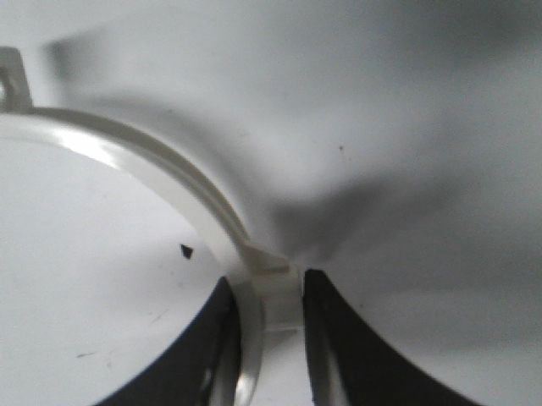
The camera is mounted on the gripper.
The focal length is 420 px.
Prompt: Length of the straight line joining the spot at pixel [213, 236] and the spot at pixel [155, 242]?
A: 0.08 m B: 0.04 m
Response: B

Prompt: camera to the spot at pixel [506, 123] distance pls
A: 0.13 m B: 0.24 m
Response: A

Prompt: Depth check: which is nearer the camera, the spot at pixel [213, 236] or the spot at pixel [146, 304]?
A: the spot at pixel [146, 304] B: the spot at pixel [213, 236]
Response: B

